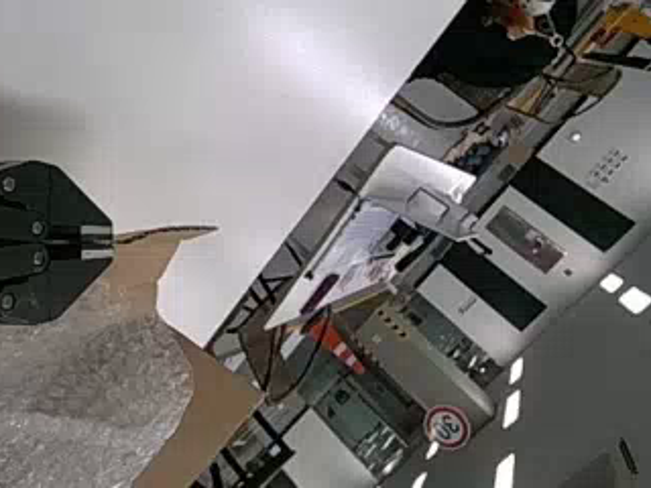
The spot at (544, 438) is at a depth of 5080 millimeters.
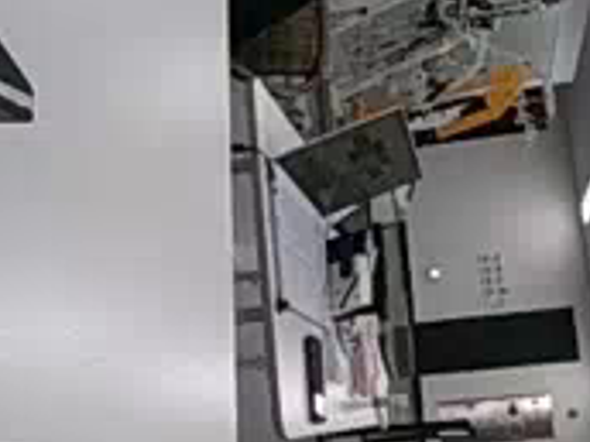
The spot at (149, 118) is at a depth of 548 millimeters.
